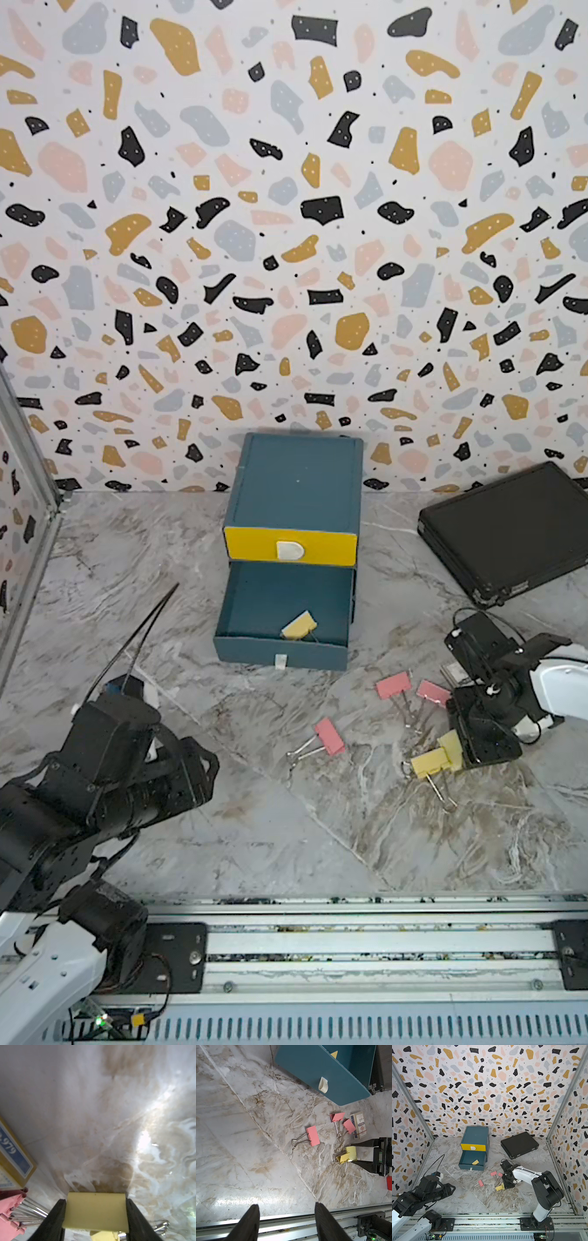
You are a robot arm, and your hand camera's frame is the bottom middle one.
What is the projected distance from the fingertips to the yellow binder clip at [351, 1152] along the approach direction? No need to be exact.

0.27 m

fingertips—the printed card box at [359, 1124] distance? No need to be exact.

0.42 m

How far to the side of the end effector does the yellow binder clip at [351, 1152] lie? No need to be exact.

Right 0.22 m

